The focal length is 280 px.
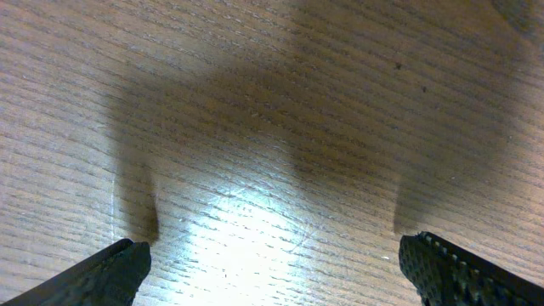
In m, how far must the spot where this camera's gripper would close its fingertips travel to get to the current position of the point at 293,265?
0.018

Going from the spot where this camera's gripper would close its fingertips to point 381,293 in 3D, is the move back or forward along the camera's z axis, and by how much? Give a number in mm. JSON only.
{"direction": "forward", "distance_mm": 19}

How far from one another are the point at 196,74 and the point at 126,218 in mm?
58

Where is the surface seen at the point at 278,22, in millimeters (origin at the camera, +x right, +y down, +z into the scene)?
(1, -39, 82)

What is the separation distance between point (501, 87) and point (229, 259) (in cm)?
11.3

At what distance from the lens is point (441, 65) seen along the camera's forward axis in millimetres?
88

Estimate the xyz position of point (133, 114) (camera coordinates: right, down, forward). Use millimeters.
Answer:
(-45, -13, 88)

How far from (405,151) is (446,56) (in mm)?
33

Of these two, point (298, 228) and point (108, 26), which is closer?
point (108, 26)

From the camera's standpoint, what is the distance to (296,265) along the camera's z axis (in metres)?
0.108

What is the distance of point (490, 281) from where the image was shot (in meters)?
0.063

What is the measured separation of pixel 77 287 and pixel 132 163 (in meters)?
0.040

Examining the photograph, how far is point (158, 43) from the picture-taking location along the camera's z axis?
82 mm

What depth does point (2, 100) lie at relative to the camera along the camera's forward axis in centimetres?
8.5

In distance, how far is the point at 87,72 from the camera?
83mm

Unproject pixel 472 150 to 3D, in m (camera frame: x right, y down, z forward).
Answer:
(0.071, -0.001, 0.097)

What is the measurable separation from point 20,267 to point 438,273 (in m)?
0.143

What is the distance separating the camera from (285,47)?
0.084 m

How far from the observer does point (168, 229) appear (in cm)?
10.0

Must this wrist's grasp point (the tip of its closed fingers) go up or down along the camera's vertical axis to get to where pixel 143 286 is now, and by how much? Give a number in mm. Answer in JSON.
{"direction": "down", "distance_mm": 18}

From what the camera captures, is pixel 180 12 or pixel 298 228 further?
pixel 298 228

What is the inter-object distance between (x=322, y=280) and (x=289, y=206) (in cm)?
3.6

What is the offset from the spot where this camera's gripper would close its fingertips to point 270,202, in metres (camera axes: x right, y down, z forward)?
(0.000, -0.016, 0.004)

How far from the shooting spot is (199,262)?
105mm
